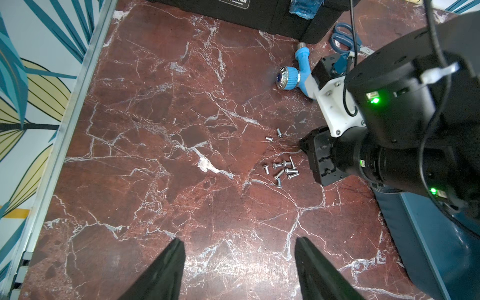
Q: Still short of the black toolbox located at (262, 15) after the jaws advance 10 centimeters straight ahead? Write 1 for yes and 0 for no.
A: 1
Q: Relative to the gripper, how far over to the left or right is the black toolbox located at (262, 15)?
A: right: 4.3 centimeters
